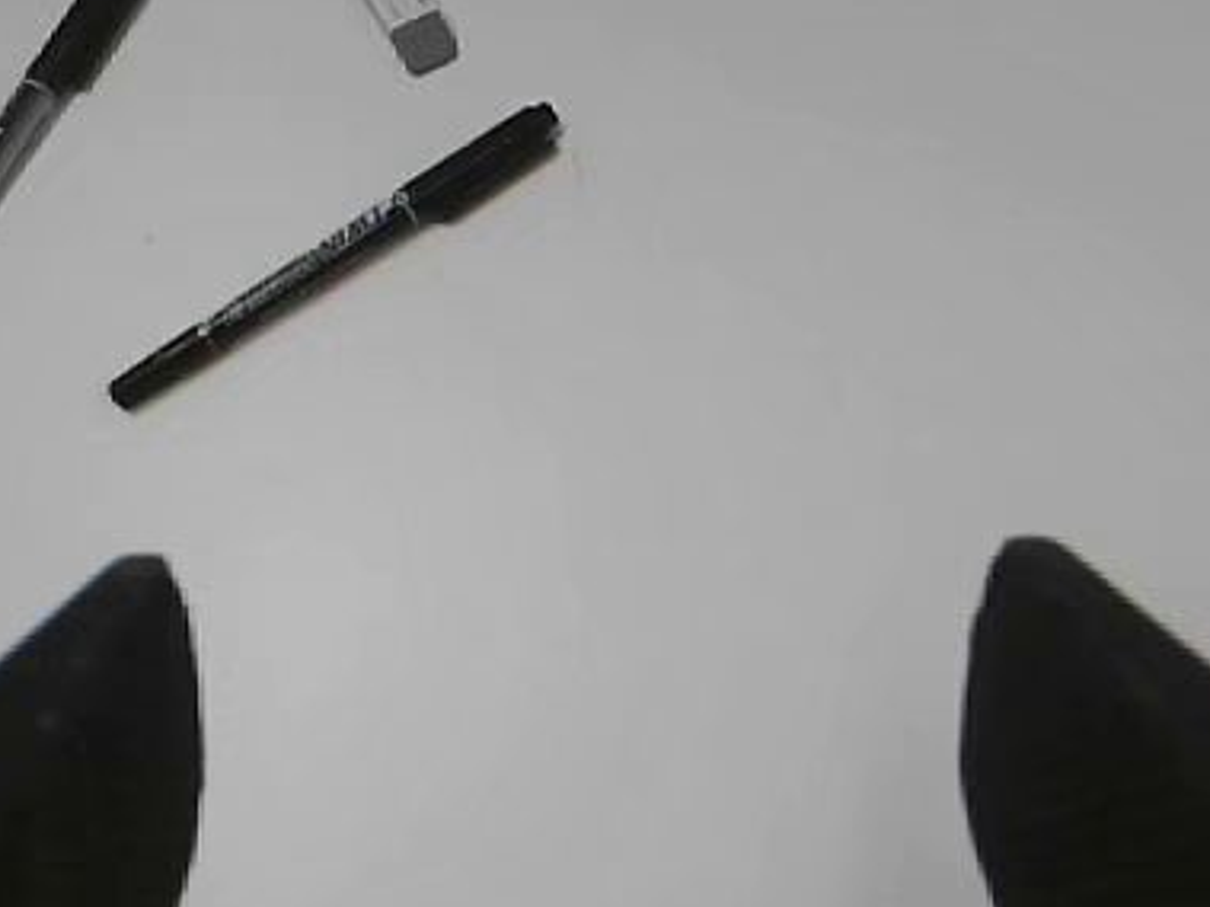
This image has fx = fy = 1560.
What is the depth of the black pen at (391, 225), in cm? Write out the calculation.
Physical span: about 13.6 cm
Edges: (116, 398), (558, 122)
Span in pixels = sqrt((558 - 116)^2 + (398 - 122)^2) = 521 px
Distance from the camera = focal length * physical span / span in pixels = 1560 * 13.6 / 521 = 40.7 cm
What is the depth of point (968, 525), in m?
0.379
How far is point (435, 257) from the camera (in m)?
0.419
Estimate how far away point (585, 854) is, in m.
0.348
